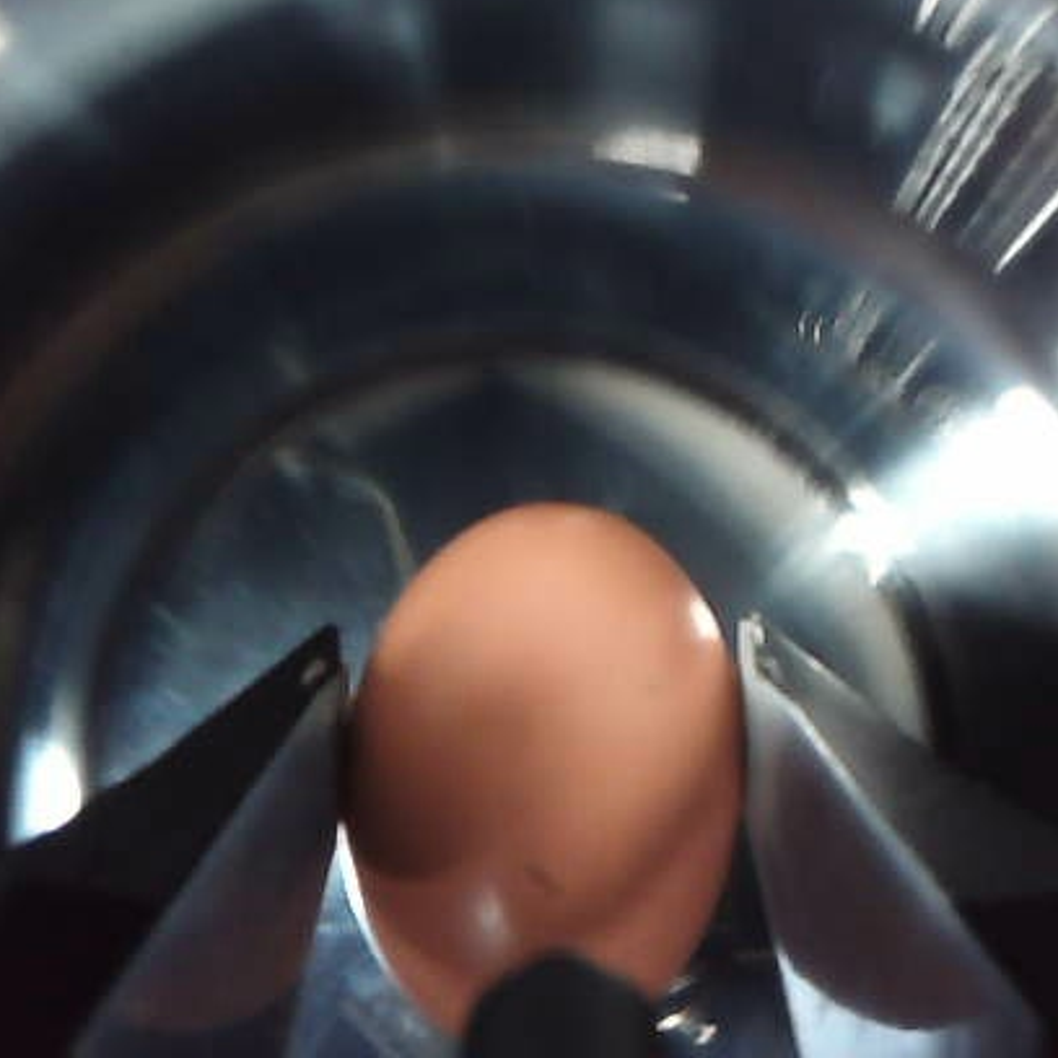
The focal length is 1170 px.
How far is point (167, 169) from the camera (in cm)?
16.7
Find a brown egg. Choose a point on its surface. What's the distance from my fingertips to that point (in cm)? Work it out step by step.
Where the fingertips would meet: pixel (543, 657), depth ≈ 13.4 cm
Brown egg: pixel (543, 779), depth ≈ 11.0 cm
Forward = object depth − fingertip depth = 11.0 − 13.4 = -2.4 cm
Right of the fingertips ≈ 0.0 cm
Down from the fingertips ≈ 0.7 cm
Straight-line distance = √(forward² + right² + down²) = √((-2.4)² + 0.0² + 0.7²) = 2.5 cm
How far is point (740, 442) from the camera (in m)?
0.19
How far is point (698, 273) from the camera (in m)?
0.18
